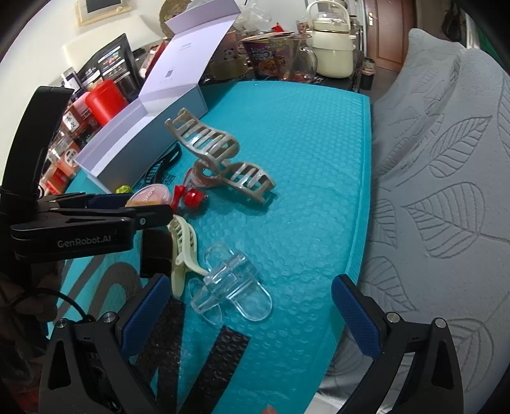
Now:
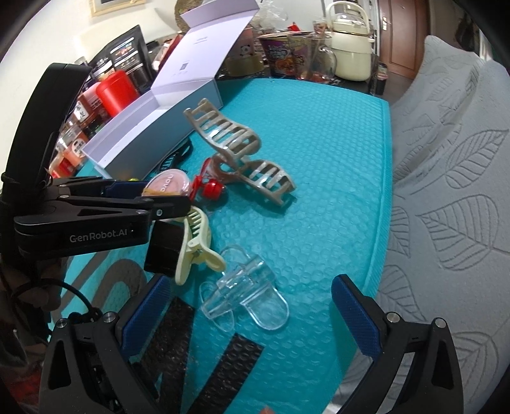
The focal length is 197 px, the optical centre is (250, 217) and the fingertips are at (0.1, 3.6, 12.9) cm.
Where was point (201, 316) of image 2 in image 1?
[191, 311]
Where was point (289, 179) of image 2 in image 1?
[269, 178]
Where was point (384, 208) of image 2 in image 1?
[363, 201]
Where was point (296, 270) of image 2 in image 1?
[277, 263]
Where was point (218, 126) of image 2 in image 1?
[198, 133]
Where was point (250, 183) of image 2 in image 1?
[232, 185]
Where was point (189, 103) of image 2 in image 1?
[174, 110]
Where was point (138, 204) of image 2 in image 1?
[121, 213]
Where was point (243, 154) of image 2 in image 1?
[223, 158]
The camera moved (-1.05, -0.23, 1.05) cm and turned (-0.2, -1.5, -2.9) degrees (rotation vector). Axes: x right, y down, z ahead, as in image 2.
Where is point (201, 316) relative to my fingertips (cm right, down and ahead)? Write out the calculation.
In image 1: (191, 311)
Lens distortion: significant, but it mostly cancels in the depth
Corrected for the turn = (191, 311) rotated by (0.2, 1.5, 2.9) degrees = (192, 306)
Shift in y = 306 − 316 = -10 px
Pixels from centre = 306 − 217 = 89 px
Depth = (focal length × move down − pixels from centre × move ahead) ÷ shift = (197 × (-0.23) − 89 × 1.05) ÷ (-10) = (-45.31 − 93.45) ÷ (-10) = -138.76 ÷ (-10) = 13.9 cm
Right of the camera ≈ -4.0 cm
Down from the camera ≈ 7.9 cm
From the fingertips = (right, down, depth) − fingertips = (-4.0, 7.9, 13.9) − (0.1, 3.6, 12.9) = (-4.1, 4.3, 1.0) cm
Between the fingers? no
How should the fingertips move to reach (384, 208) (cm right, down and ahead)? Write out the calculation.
In image 1: (363, 201)
Lens distortion: too large to triangulate
Depth by eye ≈ 14.0 cm
Right of the camera ≈ 11.4 cm
Down from the camera ≈ -0.7 cm
From the fingertips = (right, down, depth) − fingertips = (11.4, -0.7, 14.0) − (0.1, 3.6, 12.9) = (11.3, -4.3, 1.1) cm
Between the fingers? no
